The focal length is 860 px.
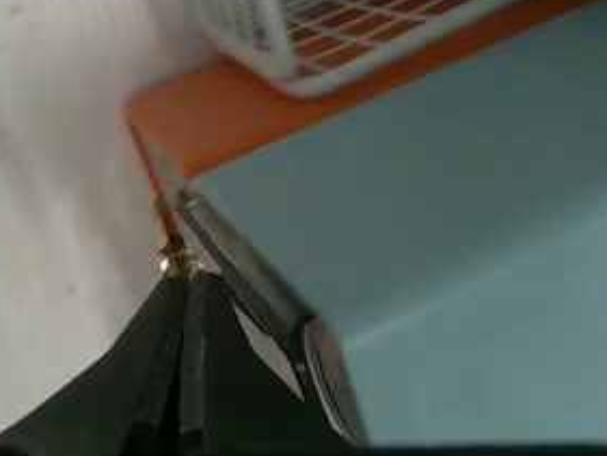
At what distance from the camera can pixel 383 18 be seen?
0.673 ft

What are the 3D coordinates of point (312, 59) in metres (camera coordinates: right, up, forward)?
(0.002, 0.039, 0.197)

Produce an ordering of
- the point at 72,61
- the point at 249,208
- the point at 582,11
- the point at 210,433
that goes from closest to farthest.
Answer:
1. the point at 210,433
2. the point at 249,208
3. the point at 582,11
4. the point at 72,61

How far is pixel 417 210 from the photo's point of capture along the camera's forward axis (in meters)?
0.13

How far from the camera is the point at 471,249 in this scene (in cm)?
11.9

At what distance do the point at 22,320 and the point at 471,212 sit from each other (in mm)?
165

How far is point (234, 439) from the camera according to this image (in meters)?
0.08

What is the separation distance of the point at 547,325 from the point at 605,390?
0.061ft

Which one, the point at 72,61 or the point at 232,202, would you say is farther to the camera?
the point at 72,61

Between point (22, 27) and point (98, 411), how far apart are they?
0.16 m

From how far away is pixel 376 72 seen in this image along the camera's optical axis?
0.621ft

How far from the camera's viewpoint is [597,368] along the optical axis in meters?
0.13

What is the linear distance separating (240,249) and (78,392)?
5.5 cm

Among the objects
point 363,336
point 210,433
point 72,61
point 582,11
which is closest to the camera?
point 210,433

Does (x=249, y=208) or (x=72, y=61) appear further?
(x=72, y=61)

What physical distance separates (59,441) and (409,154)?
8.9 centimetres

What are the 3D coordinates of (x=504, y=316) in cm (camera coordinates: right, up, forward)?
(2.7, -1.2, 12.2)

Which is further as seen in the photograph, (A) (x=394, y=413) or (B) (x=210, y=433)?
(A) (x=394, y=413)

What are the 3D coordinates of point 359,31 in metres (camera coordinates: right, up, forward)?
(0.013, 0.047, 0.203)

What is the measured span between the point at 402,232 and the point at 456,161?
21 millimetres

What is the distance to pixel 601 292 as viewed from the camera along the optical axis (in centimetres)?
12.8

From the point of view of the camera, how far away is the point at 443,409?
123 mm

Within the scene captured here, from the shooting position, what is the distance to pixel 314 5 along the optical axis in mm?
234
